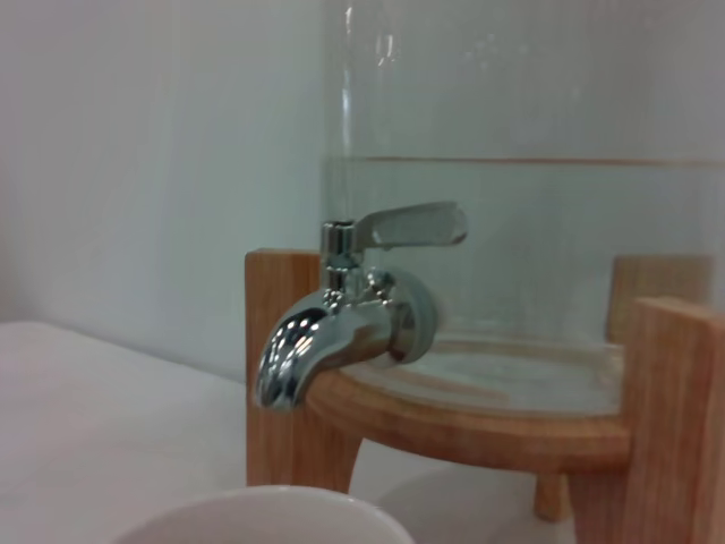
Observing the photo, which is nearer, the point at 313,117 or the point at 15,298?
the point at 313,117

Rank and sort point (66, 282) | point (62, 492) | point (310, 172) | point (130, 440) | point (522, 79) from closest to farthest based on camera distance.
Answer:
point (522, 79) < point (62, 492) < point (130, 440) < point (310, 172) < point (66, 282)

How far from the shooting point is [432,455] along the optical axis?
21.4 centimetres

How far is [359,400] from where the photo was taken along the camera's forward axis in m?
0.231

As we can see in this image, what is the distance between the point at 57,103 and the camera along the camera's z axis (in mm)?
669

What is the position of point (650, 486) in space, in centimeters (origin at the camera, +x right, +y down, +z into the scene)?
(8.2, 6.2, 20.2)

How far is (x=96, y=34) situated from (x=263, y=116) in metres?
0.217

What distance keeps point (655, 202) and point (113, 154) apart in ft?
1.725

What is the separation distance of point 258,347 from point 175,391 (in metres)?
0.277

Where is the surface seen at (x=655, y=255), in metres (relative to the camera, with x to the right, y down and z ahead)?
(0.092, -0.006, 0.224)

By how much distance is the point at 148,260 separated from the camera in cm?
61.9

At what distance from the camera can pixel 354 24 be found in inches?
8.84

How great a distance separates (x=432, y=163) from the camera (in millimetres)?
213

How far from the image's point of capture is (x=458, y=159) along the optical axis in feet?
0.690

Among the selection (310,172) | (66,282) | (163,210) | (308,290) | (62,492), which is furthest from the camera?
(66,282)

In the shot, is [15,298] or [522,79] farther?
[15,298]

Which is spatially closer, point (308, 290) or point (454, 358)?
point (454, 358)

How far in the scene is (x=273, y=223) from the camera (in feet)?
1.710

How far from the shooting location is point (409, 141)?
0.215 metres

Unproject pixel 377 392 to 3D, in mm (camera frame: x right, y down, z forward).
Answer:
(3, 40, 231)

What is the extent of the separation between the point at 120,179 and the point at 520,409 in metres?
0.508

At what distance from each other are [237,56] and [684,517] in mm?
441

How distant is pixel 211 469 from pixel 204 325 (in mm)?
201
